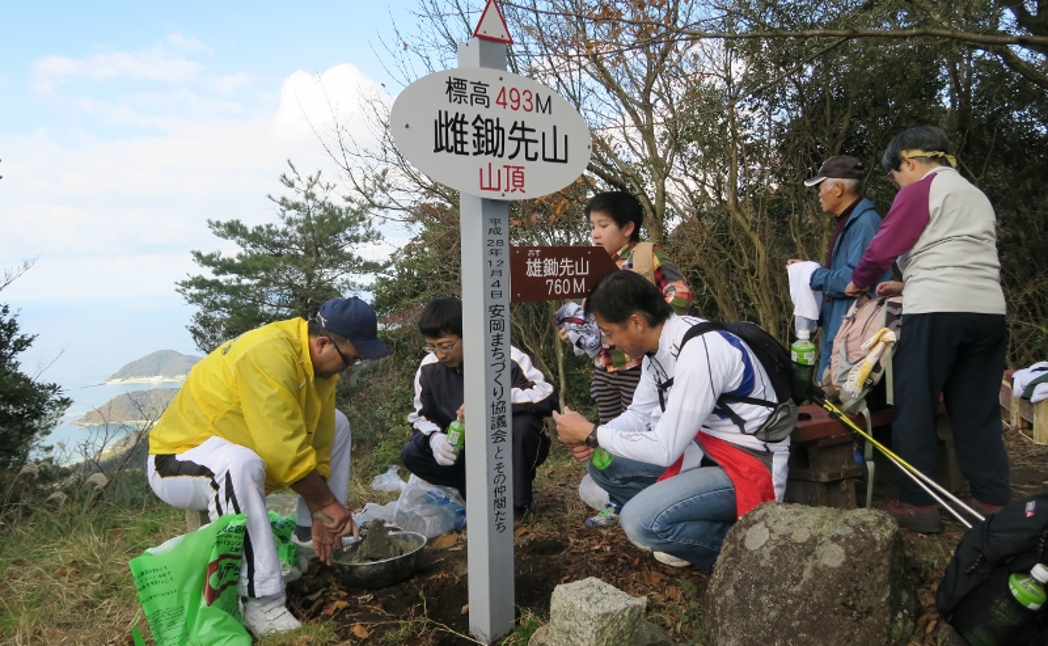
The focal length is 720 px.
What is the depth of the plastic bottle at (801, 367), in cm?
311.5
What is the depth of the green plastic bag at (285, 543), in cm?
350.0
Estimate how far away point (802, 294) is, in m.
4.152
